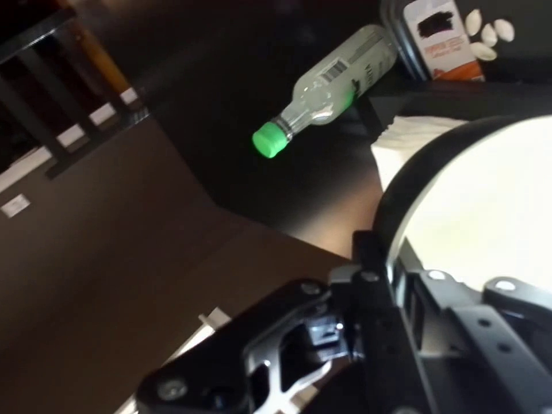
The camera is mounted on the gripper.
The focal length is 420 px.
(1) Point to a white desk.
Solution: I can't see the white desk here.
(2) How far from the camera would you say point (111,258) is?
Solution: 247 centimeters
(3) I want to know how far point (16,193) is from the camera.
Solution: 220 centimeters
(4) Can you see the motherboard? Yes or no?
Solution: No
